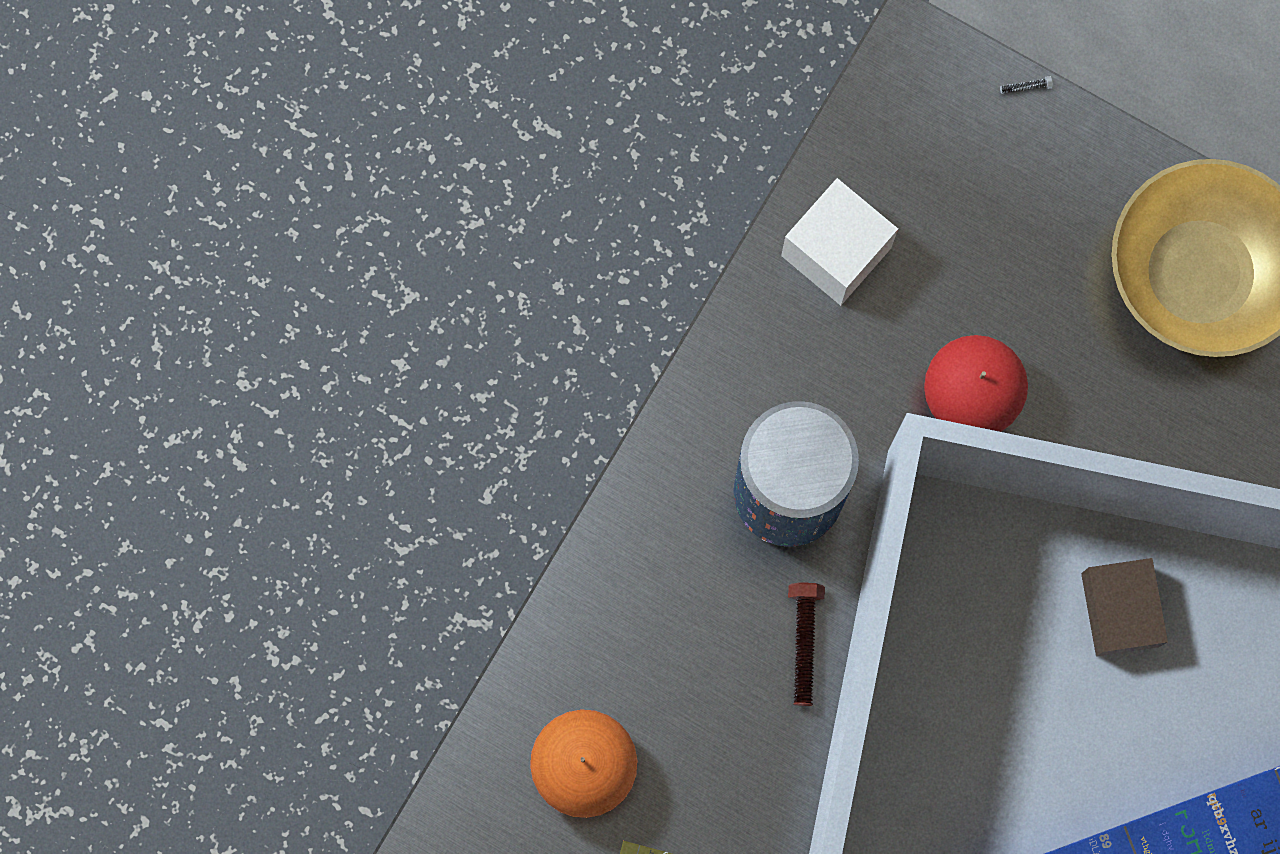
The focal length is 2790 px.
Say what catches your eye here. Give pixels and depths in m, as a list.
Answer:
- bolt (1028, 85): 1.710 m
- can (795, 473): 1.548 m

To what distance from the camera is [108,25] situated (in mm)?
2433

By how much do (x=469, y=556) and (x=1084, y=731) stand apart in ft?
2.685

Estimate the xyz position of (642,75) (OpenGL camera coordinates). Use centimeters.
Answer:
(0.2, 30.6, -242.5)

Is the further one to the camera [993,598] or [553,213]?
[553,213]

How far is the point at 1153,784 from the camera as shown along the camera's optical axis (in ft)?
5.363

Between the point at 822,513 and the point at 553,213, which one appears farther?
the point at 553,213

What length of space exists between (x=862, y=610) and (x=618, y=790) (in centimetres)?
17.3

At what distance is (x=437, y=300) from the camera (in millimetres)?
2388

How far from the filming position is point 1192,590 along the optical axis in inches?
65.17

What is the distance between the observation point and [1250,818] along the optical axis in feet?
5.269

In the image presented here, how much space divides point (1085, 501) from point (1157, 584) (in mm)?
69

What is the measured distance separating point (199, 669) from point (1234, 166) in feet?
3.434

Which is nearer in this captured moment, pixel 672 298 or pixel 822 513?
pixel 822 513

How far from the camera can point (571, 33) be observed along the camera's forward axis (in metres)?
2.432

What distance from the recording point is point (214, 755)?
231.7cm

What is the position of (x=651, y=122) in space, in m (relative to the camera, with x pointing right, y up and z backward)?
(0.010, 0.264, -2.417)

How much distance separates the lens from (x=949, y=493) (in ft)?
5.466
